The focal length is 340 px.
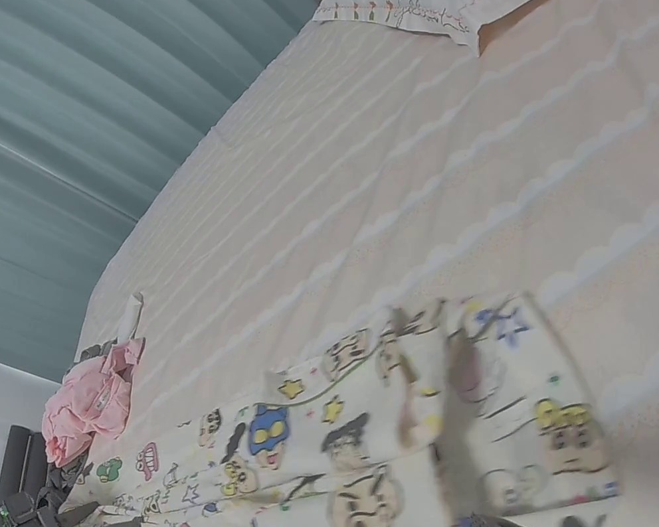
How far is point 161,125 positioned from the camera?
1410 mm

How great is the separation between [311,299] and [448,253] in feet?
0.473

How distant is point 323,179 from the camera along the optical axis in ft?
1.501

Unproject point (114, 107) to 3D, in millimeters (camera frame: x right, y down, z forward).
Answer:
(-880, -712, 1301)

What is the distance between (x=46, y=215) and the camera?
143.9 centimetres

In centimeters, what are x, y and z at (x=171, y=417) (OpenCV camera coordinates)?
(-22.4, 20.9, 41.8)

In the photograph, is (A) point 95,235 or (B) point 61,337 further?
(B) point 61,337

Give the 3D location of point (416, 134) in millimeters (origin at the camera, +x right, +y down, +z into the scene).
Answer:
(95, -144, 381)

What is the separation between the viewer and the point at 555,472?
0.145 meters

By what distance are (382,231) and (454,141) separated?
4.61 inches

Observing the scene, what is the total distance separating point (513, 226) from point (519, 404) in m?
0.130

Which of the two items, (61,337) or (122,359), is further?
(61,337)

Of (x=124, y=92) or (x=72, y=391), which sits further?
(x=124, y=92)

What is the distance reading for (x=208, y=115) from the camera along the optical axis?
1448 millimetres

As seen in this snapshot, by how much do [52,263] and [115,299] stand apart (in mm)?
1001

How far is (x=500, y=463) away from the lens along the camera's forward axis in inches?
6.49

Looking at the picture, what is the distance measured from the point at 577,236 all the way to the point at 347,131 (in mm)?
351

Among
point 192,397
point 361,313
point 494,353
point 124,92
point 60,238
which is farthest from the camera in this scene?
point 60,238

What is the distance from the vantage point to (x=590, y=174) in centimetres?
22.6

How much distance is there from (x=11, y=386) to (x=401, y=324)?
293.6cm

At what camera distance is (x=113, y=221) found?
1.587 metres

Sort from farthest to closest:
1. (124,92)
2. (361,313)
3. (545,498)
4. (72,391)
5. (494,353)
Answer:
(124,92)
(72,391)
(361,313)
(494,353)
(545,498)

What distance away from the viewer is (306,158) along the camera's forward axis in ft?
1.730
